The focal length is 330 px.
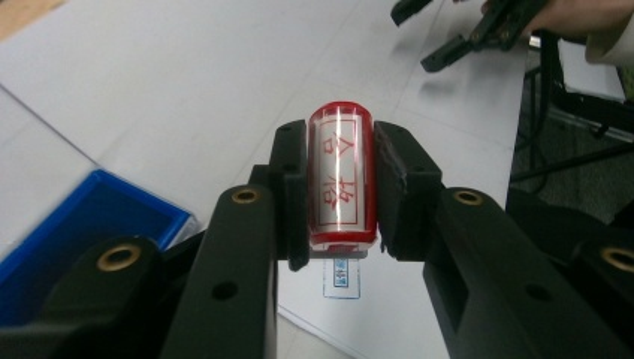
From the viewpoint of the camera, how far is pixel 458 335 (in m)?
0.07

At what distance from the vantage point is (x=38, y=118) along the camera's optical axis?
0.28 m

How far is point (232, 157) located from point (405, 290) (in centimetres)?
16.5

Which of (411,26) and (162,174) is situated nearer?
(162,174)

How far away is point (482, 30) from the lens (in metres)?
0.27

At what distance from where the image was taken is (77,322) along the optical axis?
0.05 meters

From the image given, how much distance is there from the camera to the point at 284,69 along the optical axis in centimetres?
32.1

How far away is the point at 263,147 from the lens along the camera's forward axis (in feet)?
0.89

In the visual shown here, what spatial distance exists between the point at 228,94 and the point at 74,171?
139 millimetres

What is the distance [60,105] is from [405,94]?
31.6 centimetres

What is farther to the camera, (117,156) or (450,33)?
(450,33)

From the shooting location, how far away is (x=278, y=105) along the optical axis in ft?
0.97

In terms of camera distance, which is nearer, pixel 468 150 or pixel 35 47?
pixel 468 150

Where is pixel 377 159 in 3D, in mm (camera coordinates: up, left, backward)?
(6, -19, -103)

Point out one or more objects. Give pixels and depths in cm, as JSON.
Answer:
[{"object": "stamp", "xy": [341, 175], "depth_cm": 10.0}]

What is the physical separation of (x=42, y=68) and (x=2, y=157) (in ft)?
0.35

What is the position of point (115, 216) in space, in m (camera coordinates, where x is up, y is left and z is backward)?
(-0.025, 0.137, -0.220)

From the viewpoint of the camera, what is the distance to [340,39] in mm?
350
